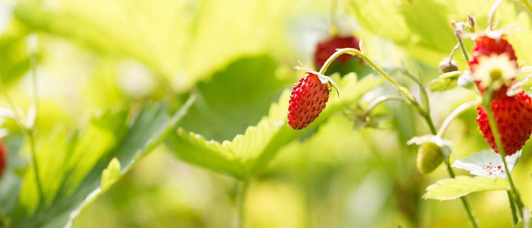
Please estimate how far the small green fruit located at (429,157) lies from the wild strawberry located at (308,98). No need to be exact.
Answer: 0.04 m or so.
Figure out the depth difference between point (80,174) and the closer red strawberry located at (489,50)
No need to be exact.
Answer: Point (80,174) is farther by 0.09 m.
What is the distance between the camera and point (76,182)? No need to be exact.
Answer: Roughly 0.25 m from the viewpoint.
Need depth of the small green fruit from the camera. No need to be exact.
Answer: 0.18 m.
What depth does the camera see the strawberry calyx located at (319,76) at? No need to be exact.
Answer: 0.18 m, roughly.
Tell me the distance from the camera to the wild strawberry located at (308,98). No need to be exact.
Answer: 0.18 m or so.
